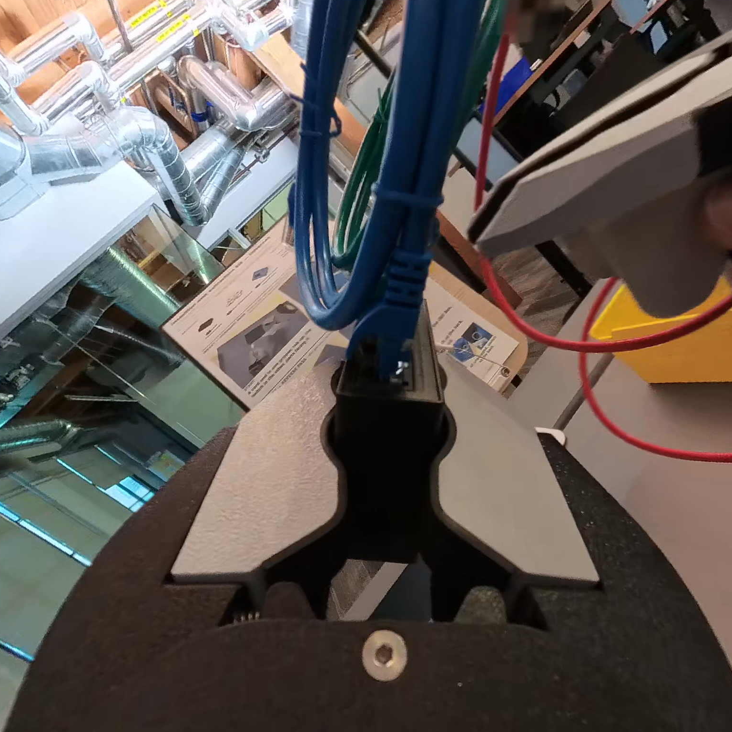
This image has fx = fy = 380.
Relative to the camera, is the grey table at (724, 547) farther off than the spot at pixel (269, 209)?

no

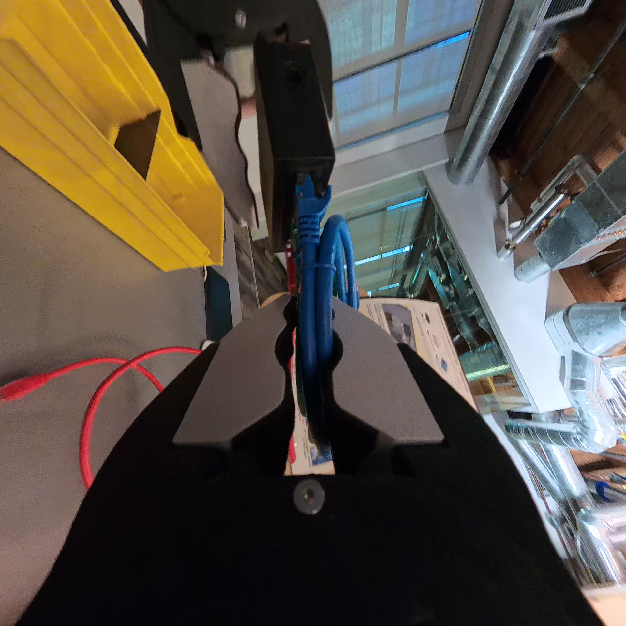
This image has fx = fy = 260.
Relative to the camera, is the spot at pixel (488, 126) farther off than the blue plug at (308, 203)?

yes

